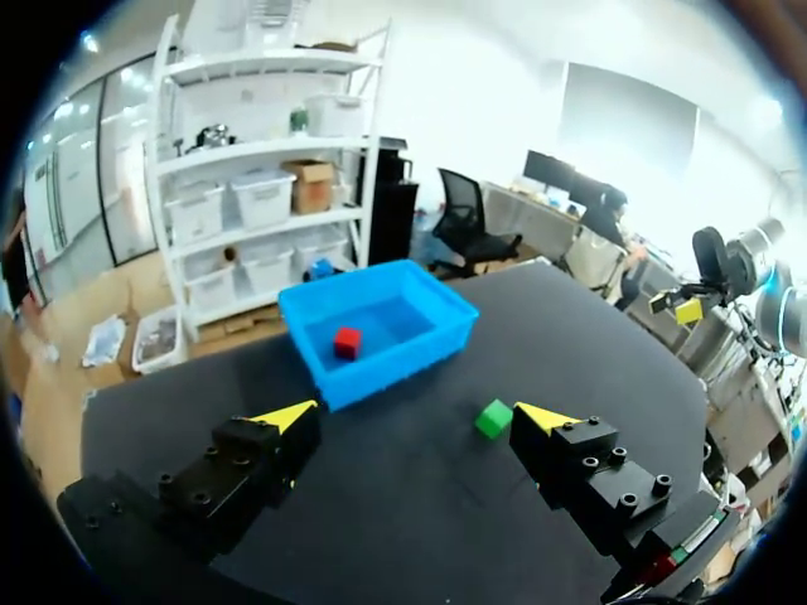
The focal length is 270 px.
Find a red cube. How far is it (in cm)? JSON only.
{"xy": [348, 339], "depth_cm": 33.2}
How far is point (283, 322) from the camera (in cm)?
140.8
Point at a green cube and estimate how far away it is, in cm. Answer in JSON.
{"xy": [494, 419], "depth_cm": 27.2}
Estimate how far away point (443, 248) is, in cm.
212.6
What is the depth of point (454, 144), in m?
1.991
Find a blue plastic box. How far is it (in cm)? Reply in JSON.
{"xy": [412, 320], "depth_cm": 43.2}
